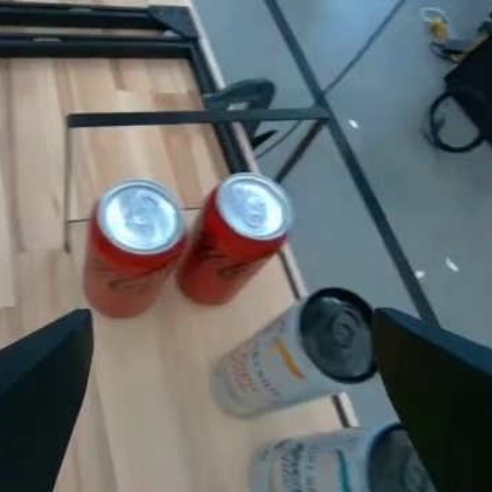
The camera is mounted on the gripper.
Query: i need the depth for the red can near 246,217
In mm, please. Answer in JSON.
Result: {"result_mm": 302}
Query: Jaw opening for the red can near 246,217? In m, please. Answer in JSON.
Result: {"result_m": 0.057}
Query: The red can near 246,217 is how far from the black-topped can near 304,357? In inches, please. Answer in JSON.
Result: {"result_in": 4.2}
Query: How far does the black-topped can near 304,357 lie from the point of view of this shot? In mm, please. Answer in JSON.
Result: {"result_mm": 236}
